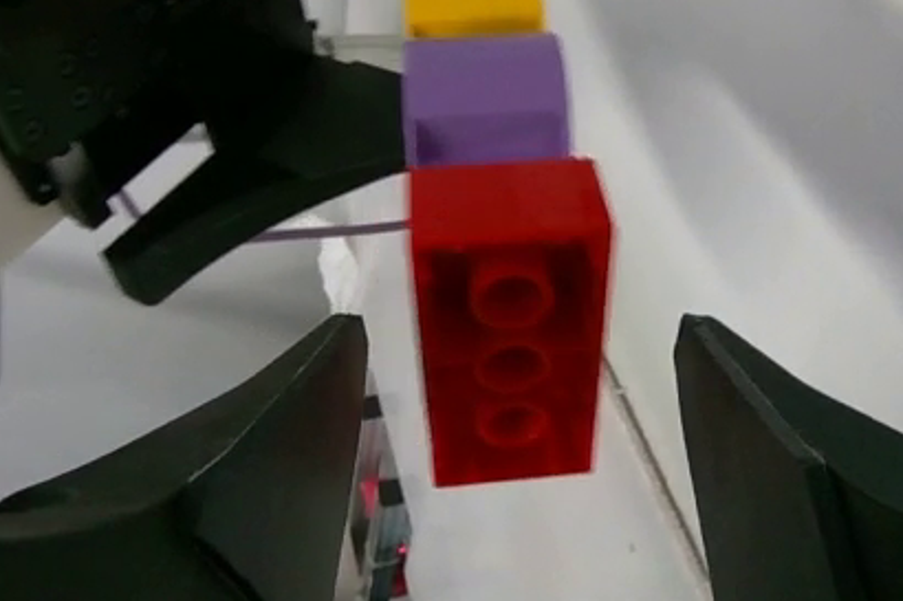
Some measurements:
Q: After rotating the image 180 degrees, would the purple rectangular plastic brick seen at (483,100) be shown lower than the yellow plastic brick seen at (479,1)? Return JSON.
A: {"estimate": "no"}
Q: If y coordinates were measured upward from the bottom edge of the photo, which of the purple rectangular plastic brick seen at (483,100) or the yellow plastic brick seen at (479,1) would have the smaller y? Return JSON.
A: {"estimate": "the purple rectangular plastic brick"}
